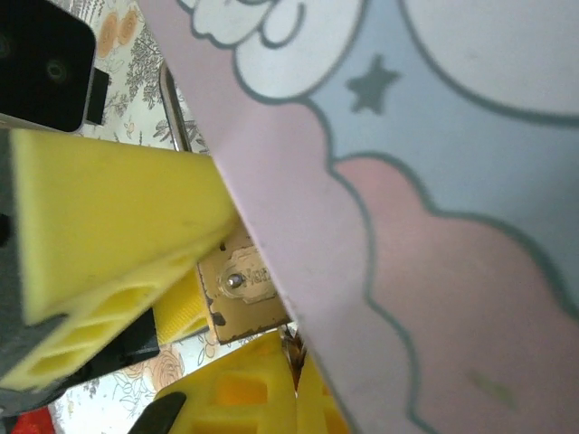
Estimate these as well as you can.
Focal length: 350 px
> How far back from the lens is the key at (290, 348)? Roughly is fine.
0.08 m
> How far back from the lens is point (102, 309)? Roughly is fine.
0.07 m
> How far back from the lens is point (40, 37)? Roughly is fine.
0.12 m
